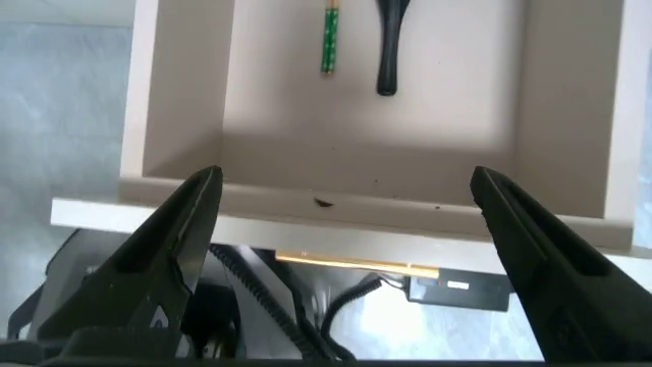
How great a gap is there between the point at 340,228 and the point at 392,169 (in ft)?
0.560

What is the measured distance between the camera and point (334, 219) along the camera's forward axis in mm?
245

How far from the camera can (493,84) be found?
0.370 m

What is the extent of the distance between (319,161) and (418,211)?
0.168 metres

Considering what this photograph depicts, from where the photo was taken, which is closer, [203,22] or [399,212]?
[399,212]

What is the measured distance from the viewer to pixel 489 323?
0.703 m

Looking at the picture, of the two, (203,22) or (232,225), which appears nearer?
(232,225)

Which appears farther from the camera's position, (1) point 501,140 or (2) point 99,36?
(2) point 99,36

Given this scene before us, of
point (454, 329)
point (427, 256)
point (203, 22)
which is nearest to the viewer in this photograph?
point (427, 256)

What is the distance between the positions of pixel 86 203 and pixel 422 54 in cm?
35.6

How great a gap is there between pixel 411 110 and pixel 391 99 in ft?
0.084

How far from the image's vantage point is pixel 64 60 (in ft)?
2.836

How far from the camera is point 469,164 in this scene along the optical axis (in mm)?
368

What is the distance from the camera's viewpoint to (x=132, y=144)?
10.14 inches

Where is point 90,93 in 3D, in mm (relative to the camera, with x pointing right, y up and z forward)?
(-607, 235, 853)

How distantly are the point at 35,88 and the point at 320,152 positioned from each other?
0.925 metres

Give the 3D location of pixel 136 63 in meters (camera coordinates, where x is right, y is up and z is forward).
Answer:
(-0.147, 0.094, 0.257)

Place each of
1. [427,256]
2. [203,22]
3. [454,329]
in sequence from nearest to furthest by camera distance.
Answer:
1. [427,256]
2. [203,22]
3. [454,329]

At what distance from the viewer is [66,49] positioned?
0.864m

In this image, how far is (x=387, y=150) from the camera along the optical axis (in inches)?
14.89

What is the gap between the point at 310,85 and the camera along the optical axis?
0.389 metres

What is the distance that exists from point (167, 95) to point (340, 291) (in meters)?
0.585

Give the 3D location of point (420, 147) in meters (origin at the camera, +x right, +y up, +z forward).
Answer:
(0.109, 0.041, 0.376)
